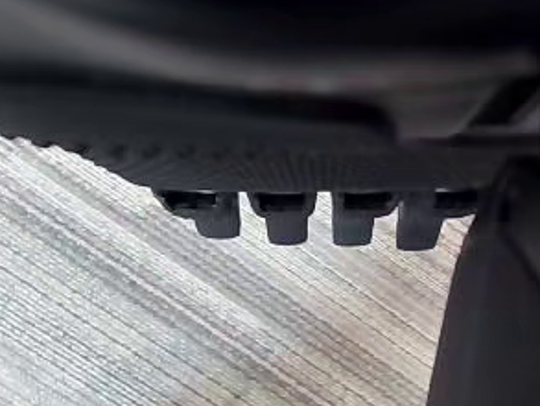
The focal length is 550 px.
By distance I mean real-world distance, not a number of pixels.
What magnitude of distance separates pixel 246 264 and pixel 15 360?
0.191m

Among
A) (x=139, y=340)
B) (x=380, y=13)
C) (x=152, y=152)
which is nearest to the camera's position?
(x=380, y=13)

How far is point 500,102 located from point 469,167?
1.3 centimetres

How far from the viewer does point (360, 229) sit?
125 mm

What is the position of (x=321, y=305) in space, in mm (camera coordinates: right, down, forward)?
(45, 91, 479)

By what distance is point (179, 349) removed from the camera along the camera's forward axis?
0.443 m

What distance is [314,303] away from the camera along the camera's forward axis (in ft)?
1.567

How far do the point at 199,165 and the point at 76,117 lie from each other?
0.72 inches

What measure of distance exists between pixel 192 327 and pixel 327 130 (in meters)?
0.412

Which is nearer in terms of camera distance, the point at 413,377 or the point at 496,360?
the point at 496,360

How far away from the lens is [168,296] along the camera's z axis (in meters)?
0.458

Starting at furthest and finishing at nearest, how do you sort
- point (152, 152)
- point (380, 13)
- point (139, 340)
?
point (139, 340) > point (152, 152) > point (380, 13)

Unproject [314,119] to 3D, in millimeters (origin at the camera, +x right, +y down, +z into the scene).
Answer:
(5, -9, 58)

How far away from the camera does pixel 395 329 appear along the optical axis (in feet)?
1.587

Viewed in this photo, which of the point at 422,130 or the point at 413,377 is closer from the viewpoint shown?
the point at 422,130

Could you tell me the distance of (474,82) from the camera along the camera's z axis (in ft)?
0.168

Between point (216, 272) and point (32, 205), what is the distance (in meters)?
0.154

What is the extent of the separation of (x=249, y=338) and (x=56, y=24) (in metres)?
0.423

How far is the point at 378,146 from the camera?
6.3cm

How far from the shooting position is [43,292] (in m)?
0.444

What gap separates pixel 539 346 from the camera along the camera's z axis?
48 millimetres

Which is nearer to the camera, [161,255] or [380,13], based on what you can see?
[380,13]

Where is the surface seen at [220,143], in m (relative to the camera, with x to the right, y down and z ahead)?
(-0.006, -0.007, 0.067)
